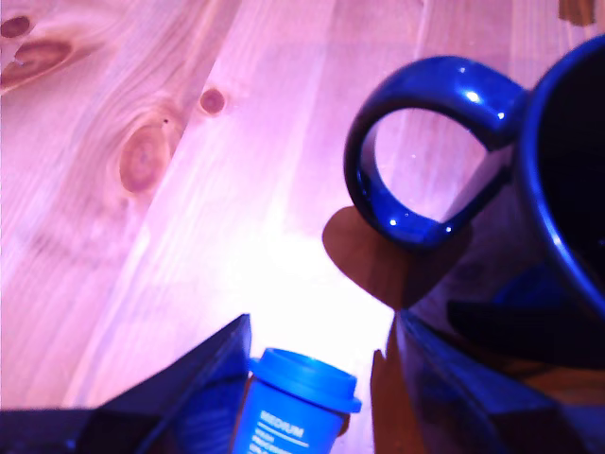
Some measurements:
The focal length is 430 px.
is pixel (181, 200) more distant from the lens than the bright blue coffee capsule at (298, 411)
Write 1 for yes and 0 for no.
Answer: 1
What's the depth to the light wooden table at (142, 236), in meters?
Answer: 0.170 m.
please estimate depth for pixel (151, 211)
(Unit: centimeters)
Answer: 17.5 cm.
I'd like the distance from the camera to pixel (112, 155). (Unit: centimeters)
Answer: 18.5 cm.
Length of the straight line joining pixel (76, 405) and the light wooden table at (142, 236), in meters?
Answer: 0.063 m.
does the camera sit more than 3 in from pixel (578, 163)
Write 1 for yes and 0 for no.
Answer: 1
